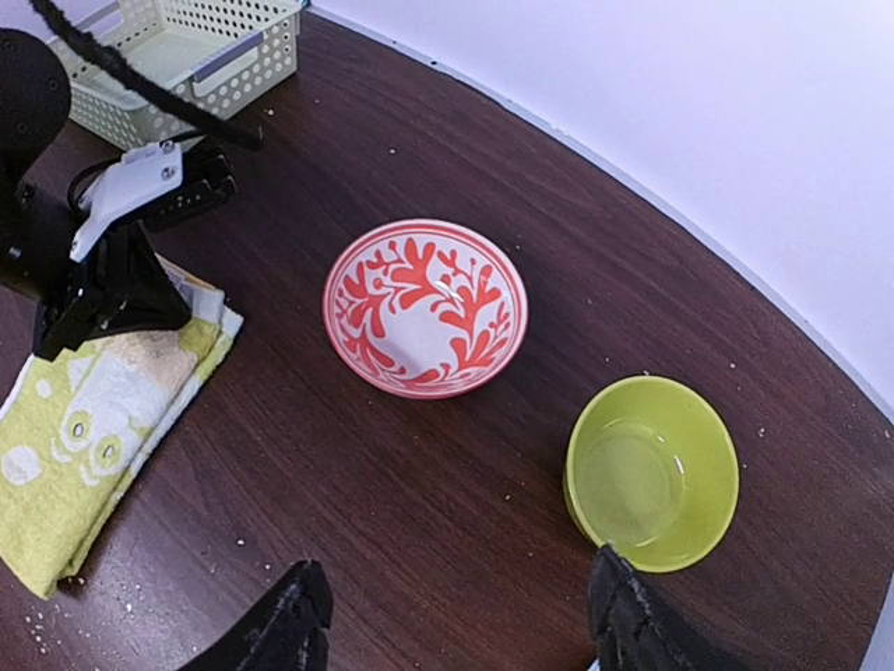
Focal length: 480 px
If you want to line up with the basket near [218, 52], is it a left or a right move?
left
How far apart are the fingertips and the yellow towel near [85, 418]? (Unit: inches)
around 11.8 in
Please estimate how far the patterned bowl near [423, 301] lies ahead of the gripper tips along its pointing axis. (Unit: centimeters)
around 23.0 cm
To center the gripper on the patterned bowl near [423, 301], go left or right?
left
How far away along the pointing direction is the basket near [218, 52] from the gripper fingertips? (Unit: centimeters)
around 33.1 cm
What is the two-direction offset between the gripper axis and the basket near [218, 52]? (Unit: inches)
left 8.1 in / up 7.0 in
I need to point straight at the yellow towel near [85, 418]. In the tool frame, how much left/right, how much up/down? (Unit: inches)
left 10.0 in / down 2.7 in
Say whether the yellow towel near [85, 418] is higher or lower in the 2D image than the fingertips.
higher
